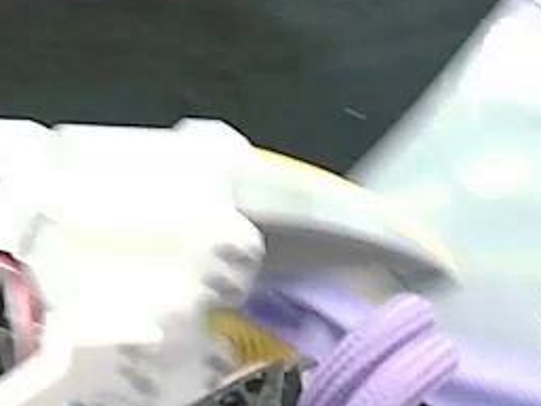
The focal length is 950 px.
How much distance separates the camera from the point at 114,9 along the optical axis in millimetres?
486

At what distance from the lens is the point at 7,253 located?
0.221 metres

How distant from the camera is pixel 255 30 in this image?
507 mm

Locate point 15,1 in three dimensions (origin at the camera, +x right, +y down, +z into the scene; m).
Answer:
(-0.120, -0.095, 0.472)

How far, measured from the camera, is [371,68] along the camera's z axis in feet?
1.694

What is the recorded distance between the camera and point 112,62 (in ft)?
1.539

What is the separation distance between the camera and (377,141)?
1.610 ft

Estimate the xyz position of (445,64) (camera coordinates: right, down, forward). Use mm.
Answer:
(99, -79, 535)

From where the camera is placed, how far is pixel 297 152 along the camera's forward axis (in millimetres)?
473

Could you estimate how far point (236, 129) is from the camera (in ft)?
1.539

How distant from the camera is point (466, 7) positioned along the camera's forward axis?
56.5cm
